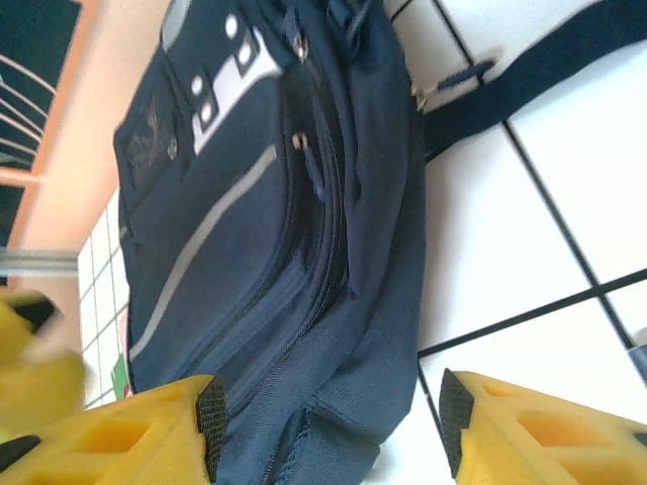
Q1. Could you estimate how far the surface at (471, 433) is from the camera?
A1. Depth: 7.4 cm.

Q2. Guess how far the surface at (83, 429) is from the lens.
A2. That's 6.7 cm.

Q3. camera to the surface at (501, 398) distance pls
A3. I'd say 7.4 cm.

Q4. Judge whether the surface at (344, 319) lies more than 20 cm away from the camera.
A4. No

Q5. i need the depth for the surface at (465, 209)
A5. Somewhere near 21.3 cm.

